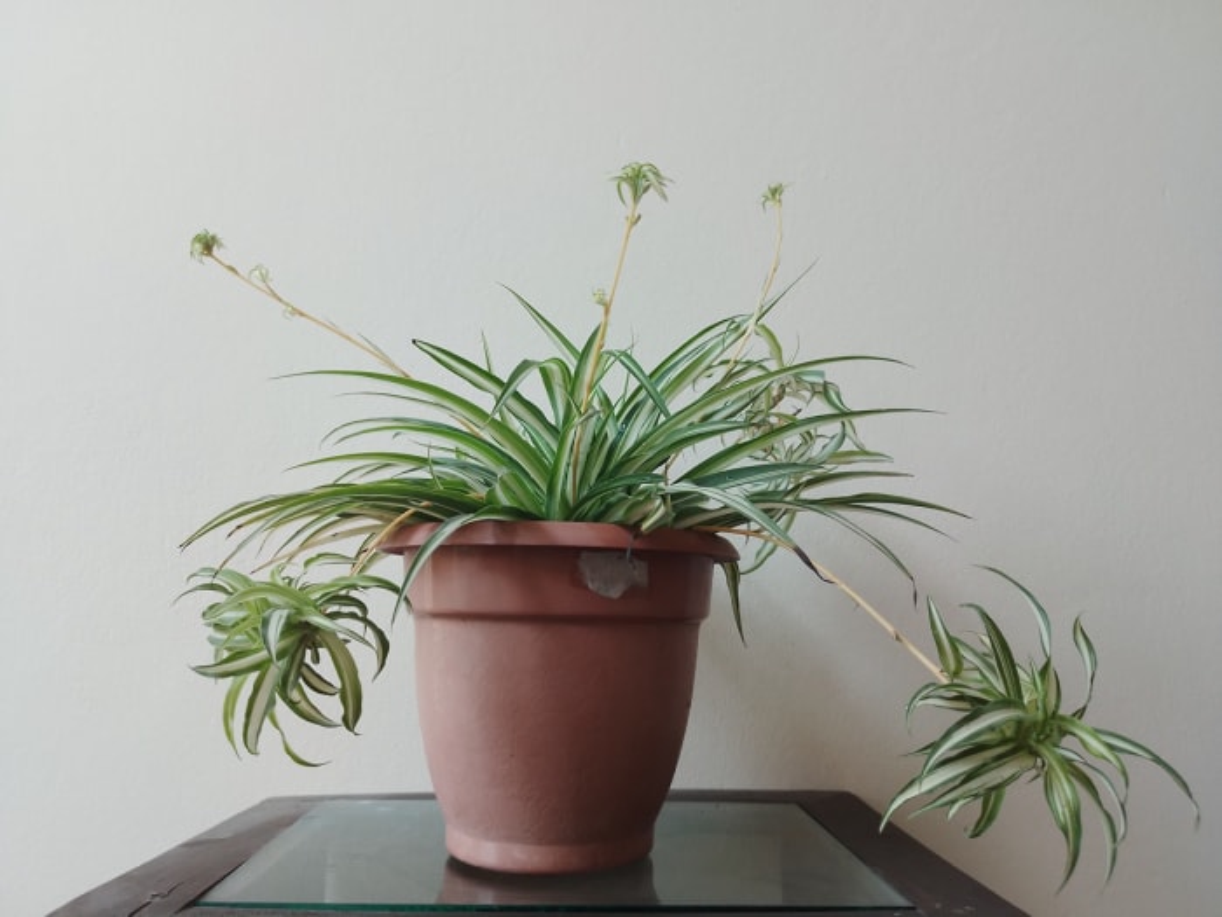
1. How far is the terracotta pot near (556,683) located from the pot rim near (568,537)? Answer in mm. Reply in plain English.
Straight line: 99 mm.
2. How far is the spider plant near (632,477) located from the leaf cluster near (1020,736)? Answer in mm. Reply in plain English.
Straight line: 288 mm.
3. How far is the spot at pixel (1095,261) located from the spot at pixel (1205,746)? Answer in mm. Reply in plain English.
Straight line: 444 mm.
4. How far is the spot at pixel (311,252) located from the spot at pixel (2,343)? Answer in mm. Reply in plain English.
Straight line: 283 mm.
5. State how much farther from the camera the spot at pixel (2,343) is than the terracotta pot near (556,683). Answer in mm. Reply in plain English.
Close to 352 mm.
